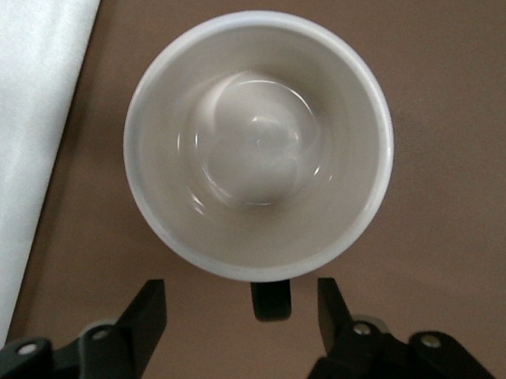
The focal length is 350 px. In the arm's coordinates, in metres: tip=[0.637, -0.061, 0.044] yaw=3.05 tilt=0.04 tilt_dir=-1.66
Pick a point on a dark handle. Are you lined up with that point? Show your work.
Dark handle: pixel (272, 297)
Spot straight below the gripper: (246, 254)
Error right in the image: about 0.016 m
Error up in the image: about -0.021 m
Image right, in the arm's axes = (cos(yaw), sin(yaw)) = (cos(3.05), sin(3.05)) = (-0.996, 0.091)
Image up, in the arm's axes = (-sin(yaw), cos(yaw)) = (-0.091, -0.996)
Move = error right * image right + error up * image up = 0.016 * (-0.996, 0.091) + (-0.021) * (-0.091, -0.996) = (-0.014, 0.022) m
Target = tip + move = (0.637, -0.061) + (-0.014, 0.022) = (0.623, -0.039) m
Length of the move = sqrt((-0.014)^2 + 0.022^2) = 0.026 m
Lined up (within 0.02 m)? 0.026 >= 0.02, so no
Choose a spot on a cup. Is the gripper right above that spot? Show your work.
Cup: pixel (259, 135)
Spot straight below the gripper: (246, 254)
Error right in the image: about 0.009 m
Error up in the image: about 0.072 m
Image right, in the arm's axes = (cos(yaw), sin(yaw)) = (cos(3.05), sin(3.05)) = (-0.996, 0.091)
Image up, in the arm's axes = (-sin(yaw), cos(yaw)) = (-0.091, -0.996)
Move = error right * image right + error up * image up = 0.009 * (-0.996, 0.091) + 0.072 * (-0.091, -0.996) = (-0.016, -0.071) m
Target = tip + move = (0.637, -0.061) + (-0.016, -0.071) = (0.621, -0.132) m
Length of the move = sqrt((-0.016)^2 + (-0.071)^2) = 0.073 m
Lined up (within 0.02 m)? 0.073 >= 0.02, so no
